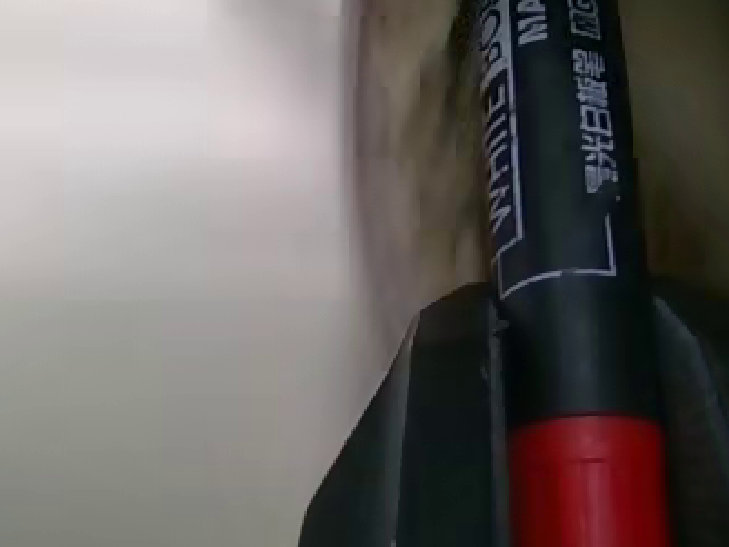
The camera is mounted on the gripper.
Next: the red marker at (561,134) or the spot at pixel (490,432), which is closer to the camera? Out of the red marker at (561,134) and the spot at pixel (490,432), closest to the camera is the spot at pixel (490,432).
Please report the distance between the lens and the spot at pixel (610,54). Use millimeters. The spot at pixel (610,54) appears at a camera distance of 98 mm.
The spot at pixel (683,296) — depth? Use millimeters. Measured from the camera, the spot at pixel (683,296) is 83 mm away.
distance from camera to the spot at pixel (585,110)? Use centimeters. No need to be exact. From the lens, the spot at pixel (585,110) is about 9 cm away.
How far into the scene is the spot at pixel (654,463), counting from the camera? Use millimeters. Relative to the camera, the spot at pixel (654,463) sits at a depth of 76 mm.
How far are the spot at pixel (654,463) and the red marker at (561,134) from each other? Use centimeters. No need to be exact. A string stretched from the spot at pixel (654,463) to the red marker at (561,134) would measure 4 cm.
